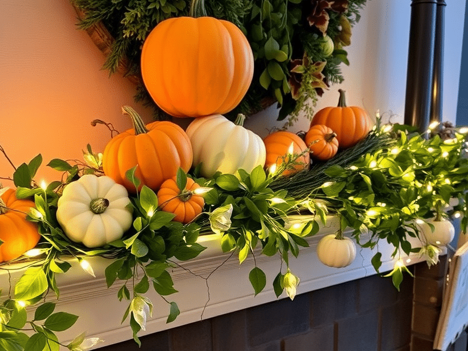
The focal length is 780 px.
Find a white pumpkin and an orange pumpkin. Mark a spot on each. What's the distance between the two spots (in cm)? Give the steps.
White pumpkin: pixel (224, 145), depth ≈ 138.5 cm
Orange pumpkin: pixel (197, 62), depth ≈ 135.8 cm
Difference in the image plane ≈ 14.8 cm
Depth difference = 138.5 − 135.8 = 2.7 cm
Straight-line distance = √(difference in the image plane² + depth difference²) = √(14.8² + 2.7²) = 15.0 cm
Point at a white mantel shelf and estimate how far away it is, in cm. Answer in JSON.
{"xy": [193, 294], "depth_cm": 148.1}
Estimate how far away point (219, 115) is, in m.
1.441
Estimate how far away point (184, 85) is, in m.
1.373
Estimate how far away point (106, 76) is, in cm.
148.4
